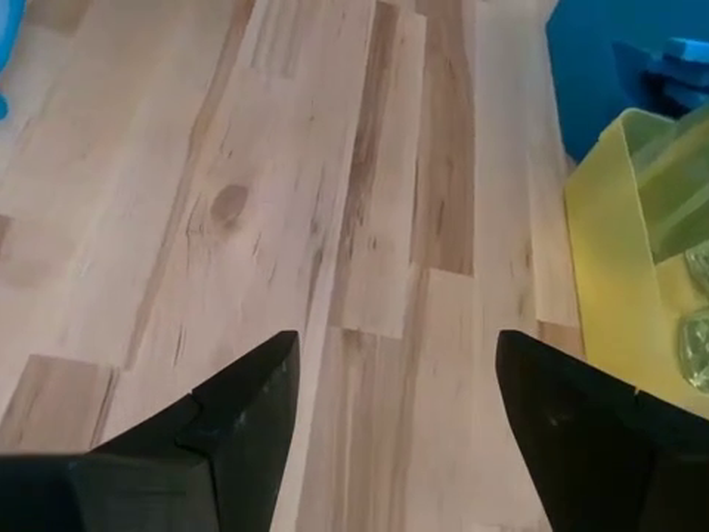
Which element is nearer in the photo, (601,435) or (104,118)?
(601,435)

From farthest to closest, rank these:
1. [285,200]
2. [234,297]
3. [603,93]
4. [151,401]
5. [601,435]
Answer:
1. [603,93]
2. [285,200]
3. [234,297]
4. [151,401]
5. [601,435]

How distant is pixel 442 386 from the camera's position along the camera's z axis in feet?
0.872

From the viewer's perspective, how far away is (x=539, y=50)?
16.55 inches

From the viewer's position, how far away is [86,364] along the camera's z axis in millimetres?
222

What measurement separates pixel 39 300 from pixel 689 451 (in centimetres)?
25.6

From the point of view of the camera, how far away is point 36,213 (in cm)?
24.4

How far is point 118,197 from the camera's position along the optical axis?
25.9 centimetres

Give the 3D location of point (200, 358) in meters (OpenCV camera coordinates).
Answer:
(-0.076, 0.046, 0.237)

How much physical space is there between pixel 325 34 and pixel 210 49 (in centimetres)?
8.7

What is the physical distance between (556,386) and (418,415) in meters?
0.185

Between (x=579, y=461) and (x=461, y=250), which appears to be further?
(x=461, y=250)

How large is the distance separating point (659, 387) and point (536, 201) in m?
0.152

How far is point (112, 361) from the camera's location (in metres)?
0.226

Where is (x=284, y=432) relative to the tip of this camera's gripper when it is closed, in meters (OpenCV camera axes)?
(-0.025, 0.014, -0.017)

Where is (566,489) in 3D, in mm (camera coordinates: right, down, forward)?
(35, 37, 78)

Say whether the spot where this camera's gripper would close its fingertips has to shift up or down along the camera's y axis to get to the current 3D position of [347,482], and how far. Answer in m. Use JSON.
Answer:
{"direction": "down", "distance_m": 0.087}

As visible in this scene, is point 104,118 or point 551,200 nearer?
point 104,118

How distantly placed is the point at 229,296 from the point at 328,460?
9.7 cm

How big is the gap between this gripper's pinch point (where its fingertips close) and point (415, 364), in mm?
163

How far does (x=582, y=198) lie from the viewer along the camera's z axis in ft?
1.080

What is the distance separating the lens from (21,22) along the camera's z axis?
0.287 metres

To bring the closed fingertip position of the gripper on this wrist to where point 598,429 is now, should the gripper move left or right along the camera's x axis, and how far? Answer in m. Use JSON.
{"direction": "right", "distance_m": 0.024}

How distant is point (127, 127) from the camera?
10.96 inches

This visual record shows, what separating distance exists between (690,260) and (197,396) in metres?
0.400

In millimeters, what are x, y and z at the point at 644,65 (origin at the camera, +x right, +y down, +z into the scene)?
(276, -190, 446)

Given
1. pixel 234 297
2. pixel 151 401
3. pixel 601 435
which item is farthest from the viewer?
pixel 234 297
